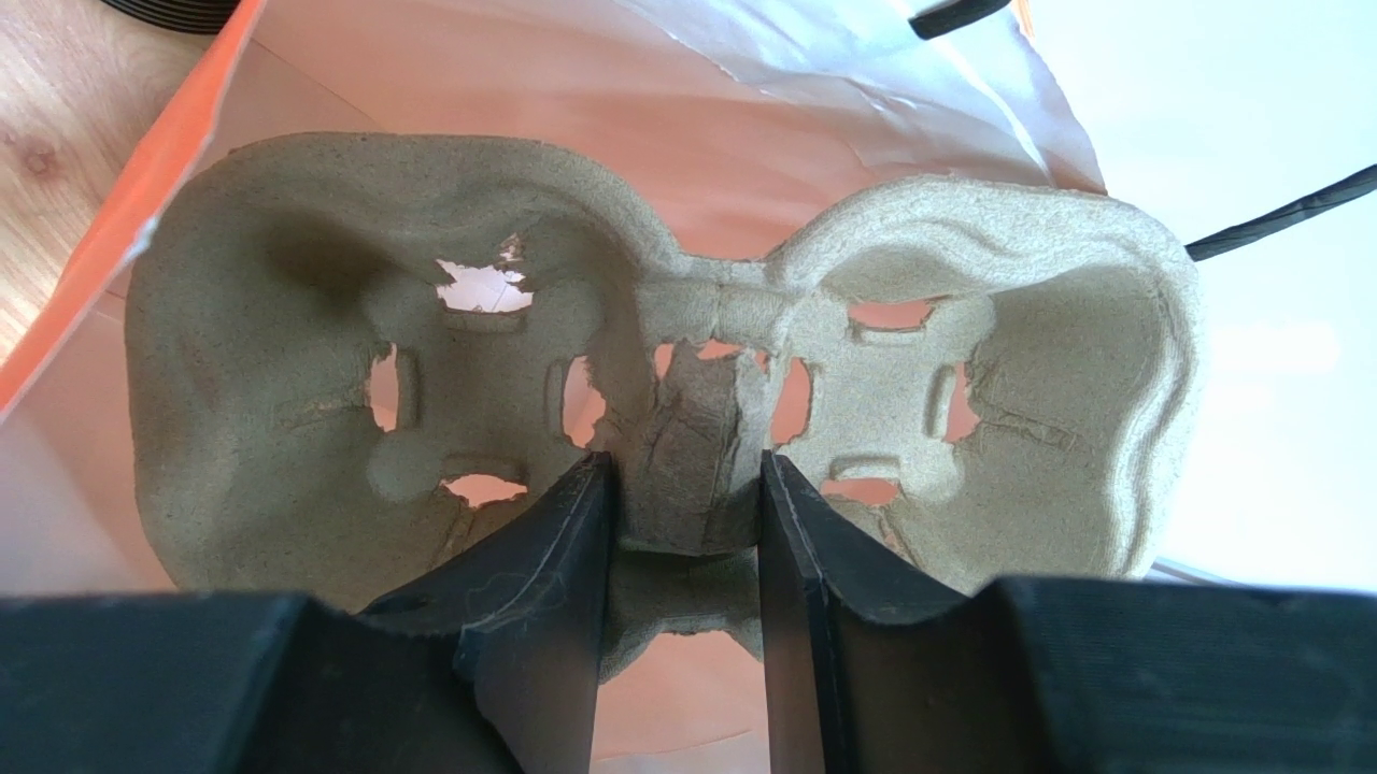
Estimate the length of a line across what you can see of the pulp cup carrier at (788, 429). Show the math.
Real size ~ 20.1 cm
Edges: (128, 372), (1180, 464)
Apparent size = sqrt((1180 - 128)**2 + (464 - 372)**2) = 1056 px
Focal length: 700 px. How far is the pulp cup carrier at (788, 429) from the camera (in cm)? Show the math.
Distance = focal length * real size / apparent size = 700 * 20.1 / 1056 = 13.3 cm
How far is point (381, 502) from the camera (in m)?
0.157
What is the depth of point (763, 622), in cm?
12.0
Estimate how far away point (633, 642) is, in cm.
13.0
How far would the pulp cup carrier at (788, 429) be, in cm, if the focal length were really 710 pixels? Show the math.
Distance = focal length * real size / apparent size = 710 * 20.1 / 1056 = 13.5 cm
